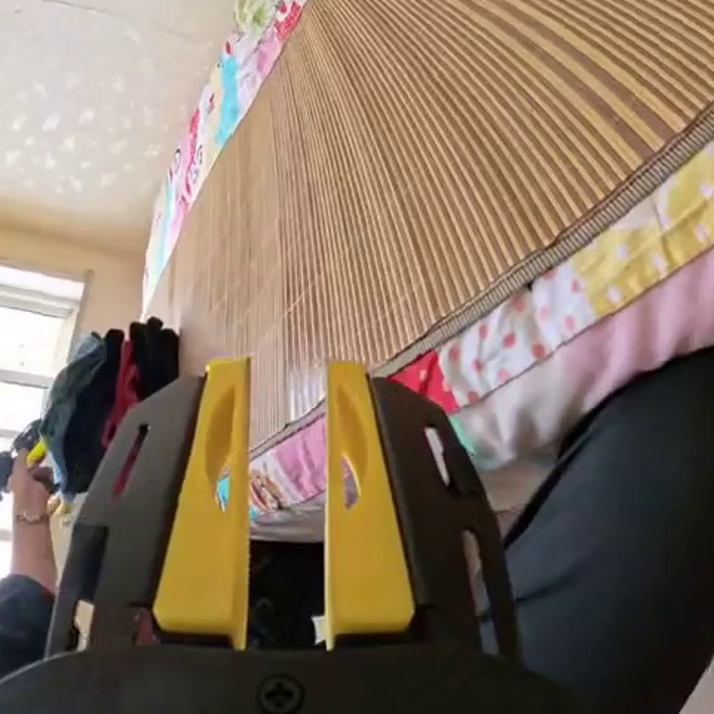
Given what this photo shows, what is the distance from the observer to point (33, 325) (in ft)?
6.23

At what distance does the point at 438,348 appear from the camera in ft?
1.01

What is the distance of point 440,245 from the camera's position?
32.5 cm

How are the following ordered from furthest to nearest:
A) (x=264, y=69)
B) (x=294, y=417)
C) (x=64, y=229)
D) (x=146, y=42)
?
(x=64, y=229) → (x=146, y=42) → (x=264, y=69) → (x=294, y=417)

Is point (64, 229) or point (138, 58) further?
point (64, 229)

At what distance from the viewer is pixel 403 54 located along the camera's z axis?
16.23 inches

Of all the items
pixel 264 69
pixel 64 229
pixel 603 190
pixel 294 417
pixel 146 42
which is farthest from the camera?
pixel 64 229

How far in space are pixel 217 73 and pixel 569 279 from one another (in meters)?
1.61

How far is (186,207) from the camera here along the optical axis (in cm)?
124.5

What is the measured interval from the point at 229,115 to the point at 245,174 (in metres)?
0.41

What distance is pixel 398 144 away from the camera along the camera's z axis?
0.39m

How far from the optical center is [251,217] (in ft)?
2.28

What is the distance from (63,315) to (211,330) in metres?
1.87

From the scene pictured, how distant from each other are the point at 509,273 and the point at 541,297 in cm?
2.7

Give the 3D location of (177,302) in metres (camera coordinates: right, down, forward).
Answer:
(-0.482, -0.154, 1.050)

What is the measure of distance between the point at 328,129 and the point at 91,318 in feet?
6.49

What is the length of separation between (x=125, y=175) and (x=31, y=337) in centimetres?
105.9

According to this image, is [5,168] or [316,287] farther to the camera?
[5,168]

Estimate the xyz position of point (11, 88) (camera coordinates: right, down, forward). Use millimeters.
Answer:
(-1430, -1216, 1174)

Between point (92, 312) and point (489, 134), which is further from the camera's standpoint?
point (92, 312)

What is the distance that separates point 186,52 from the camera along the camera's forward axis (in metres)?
1.30

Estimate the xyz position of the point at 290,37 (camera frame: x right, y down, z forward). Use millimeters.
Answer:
(-115, -690, 745)

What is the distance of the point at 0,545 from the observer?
1.36 metres
